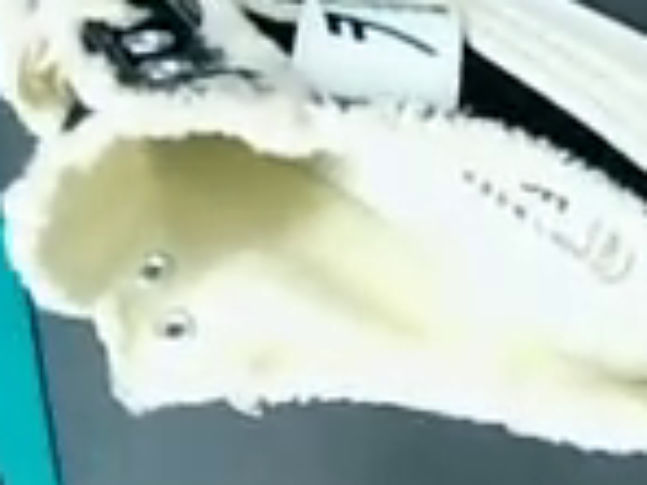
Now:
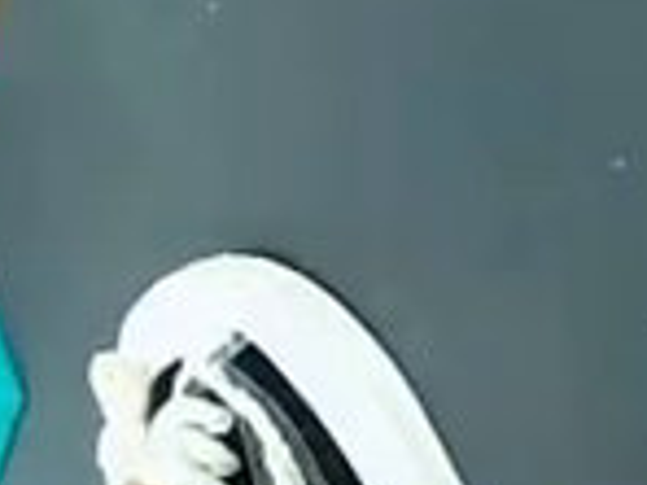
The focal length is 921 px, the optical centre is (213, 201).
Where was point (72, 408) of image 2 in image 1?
hidden
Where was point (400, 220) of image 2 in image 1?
out of view
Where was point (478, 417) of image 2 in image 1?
out of view
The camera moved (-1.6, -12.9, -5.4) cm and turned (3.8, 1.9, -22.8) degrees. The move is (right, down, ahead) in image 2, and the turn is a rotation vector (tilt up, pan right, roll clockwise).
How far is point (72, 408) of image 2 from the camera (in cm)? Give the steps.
Match in image 1: hidden, so can't triangulate
Depth by eye ≈ 54.7 cm
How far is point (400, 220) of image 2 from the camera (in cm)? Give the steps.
Match in image 1: out of view, so can't triangulate
Depth by eye ≈ 30.9 cm
